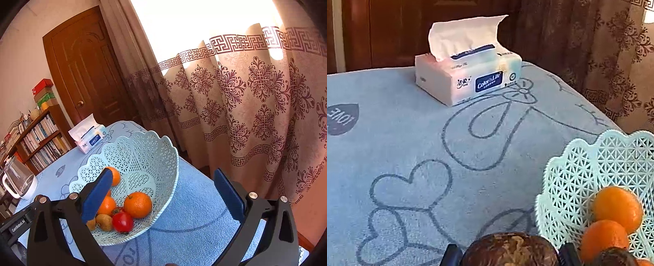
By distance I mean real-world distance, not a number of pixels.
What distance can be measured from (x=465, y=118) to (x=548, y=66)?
2.546ft

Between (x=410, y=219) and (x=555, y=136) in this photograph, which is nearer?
(x=410, y=219)

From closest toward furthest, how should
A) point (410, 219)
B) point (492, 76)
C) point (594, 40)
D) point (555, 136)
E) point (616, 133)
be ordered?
point (410, 219) < point (616, 133) < point (555, 136) < point (492, 76) < point (594, 40)

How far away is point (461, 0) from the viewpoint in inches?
49.91

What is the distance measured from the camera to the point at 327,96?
39.5 centimetres

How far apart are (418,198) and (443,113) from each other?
14.2cm

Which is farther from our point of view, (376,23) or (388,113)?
(376,23)

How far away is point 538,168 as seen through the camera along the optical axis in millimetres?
297

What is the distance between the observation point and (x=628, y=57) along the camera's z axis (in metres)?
0.777

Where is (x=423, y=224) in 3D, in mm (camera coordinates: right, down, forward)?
(-53, 70, 227)

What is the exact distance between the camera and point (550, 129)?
35.6cm

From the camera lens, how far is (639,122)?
782mm

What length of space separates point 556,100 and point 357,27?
3.749ft

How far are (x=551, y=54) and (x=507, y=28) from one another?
14.88 inches

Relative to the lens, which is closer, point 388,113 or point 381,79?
point 388,113

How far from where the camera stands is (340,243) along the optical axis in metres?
0.203

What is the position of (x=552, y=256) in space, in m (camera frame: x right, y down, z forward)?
(0.023, 0.044, 0.103)

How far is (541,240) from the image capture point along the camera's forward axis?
0.108 meters

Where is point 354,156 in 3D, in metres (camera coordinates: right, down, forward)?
(-0.139, 0.020, 0.288)

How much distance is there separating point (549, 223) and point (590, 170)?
0.078m

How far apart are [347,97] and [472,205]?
0.862 ft

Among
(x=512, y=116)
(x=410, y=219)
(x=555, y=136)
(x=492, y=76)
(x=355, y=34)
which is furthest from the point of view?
(x=355, y=34)

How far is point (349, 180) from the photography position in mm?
259
